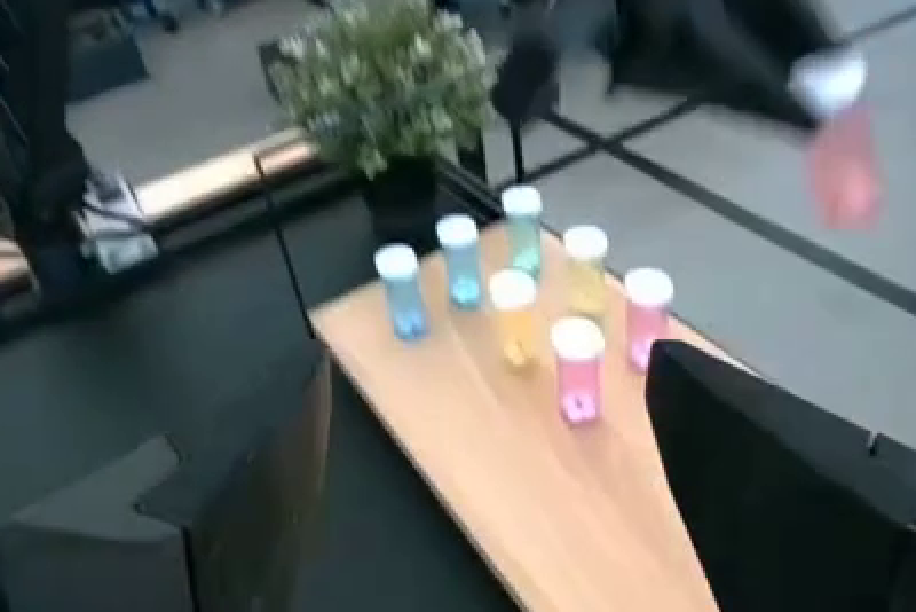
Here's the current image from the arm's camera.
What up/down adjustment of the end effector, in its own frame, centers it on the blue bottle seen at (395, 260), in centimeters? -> down: 12.5 centimeters
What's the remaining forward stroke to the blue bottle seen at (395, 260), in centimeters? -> 34.9 centimeters
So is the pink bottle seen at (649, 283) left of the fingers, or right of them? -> right
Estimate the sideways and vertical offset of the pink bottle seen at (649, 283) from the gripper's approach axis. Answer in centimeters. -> right: 12.3 centimeters, down: 11.6 centimeters
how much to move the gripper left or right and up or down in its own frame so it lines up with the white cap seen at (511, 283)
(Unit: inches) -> right: 1.8 inches, down: 4.9 inches
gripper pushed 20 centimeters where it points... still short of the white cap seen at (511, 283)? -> yes
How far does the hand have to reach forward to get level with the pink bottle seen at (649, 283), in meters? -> 0.293 meters
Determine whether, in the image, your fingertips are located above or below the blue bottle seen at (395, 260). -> below
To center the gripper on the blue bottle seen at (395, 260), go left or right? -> left
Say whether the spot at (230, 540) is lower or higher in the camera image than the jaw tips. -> lower
